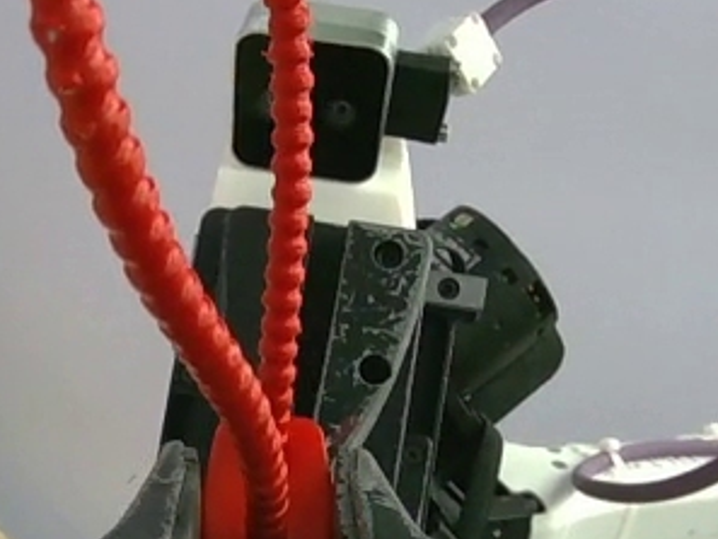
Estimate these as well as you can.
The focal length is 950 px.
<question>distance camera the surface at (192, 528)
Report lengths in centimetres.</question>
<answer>approximately 10.8 centimetres</answer>
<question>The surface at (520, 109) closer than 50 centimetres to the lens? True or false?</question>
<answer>false</answer>
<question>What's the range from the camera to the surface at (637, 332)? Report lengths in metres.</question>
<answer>approximately 0.793 metres</answer>
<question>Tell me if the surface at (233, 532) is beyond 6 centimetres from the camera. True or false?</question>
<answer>true</answer>
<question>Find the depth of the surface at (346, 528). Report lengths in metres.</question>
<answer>approximately 0.107 metres</answer>
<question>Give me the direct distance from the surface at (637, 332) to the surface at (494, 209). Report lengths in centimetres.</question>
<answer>approximately 15.4 centimetres</answer>
